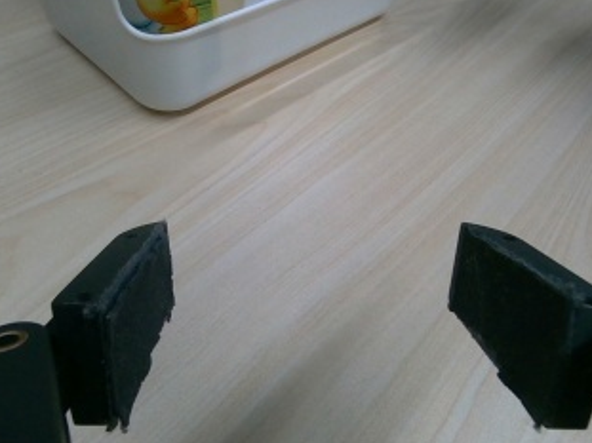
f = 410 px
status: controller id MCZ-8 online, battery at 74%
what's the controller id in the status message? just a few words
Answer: it's MCZ-8
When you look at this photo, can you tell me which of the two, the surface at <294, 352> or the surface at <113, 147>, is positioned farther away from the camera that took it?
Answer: the surface at <113, 147>
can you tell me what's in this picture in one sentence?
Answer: a gripper's two black fingers are open above a light wood-grain surface, with part of a white bin holding something colourful at the top.
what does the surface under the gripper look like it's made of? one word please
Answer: wood
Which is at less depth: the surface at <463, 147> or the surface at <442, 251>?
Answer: the surface at <442, 251>
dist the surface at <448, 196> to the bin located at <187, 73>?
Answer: 14.6 centimetres
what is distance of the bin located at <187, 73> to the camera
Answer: 20.1 centimetres
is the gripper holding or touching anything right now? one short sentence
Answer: no, its fingers are open with nothing between them.
